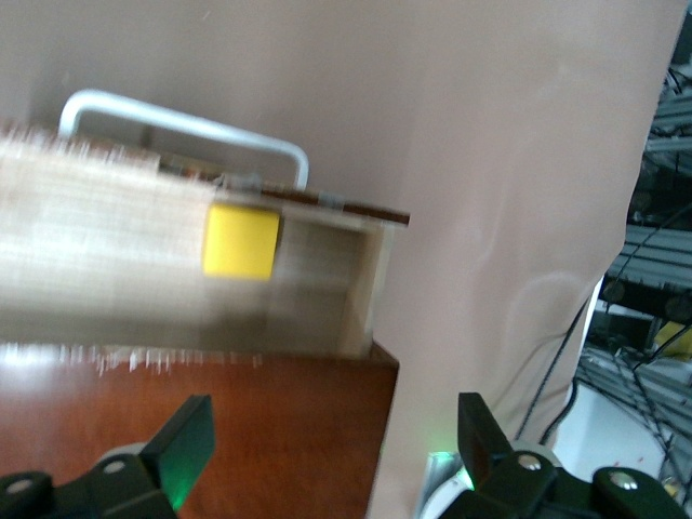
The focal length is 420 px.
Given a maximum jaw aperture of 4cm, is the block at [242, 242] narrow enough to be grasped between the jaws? No.
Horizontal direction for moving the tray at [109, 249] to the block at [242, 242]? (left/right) right
